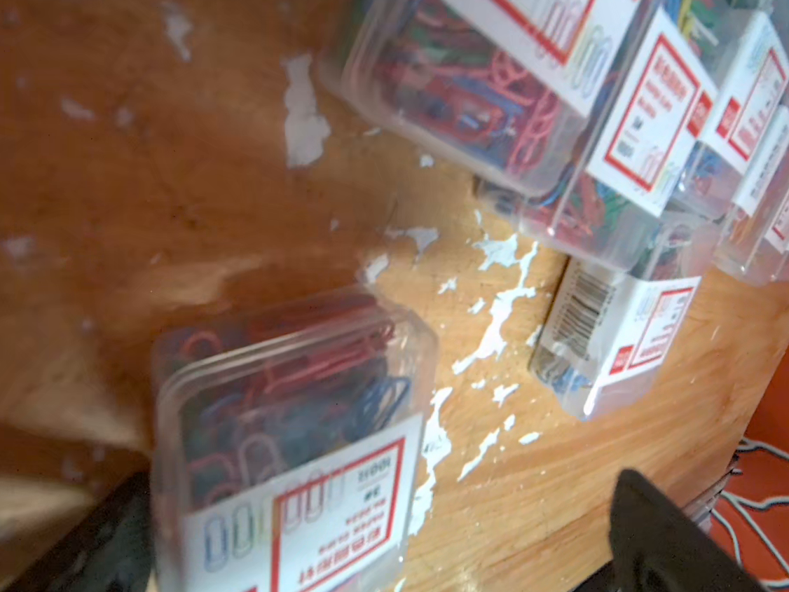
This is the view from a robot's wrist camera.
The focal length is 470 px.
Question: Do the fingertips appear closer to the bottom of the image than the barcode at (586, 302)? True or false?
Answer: True.

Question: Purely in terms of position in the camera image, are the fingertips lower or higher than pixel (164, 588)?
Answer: The fingertips are higher in the camera image.

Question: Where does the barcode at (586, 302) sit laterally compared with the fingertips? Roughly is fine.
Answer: Something like 6 cm to the right.

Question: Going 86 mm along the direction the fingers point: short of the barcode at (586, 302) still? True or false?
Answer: False

